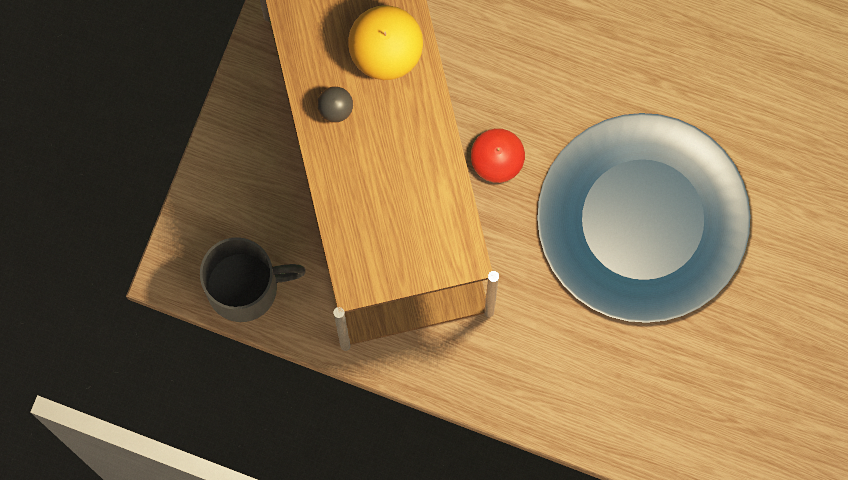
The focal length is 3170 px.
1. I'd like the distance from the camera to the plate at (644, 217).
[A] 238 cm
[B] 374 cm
[B]
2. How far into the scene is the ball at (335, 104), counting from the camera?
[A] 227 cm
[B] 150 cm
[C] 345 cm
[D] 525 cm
[C]
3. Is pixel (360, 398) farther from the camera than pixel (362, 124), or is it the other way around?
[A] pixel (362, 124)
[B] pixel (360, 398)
[B]
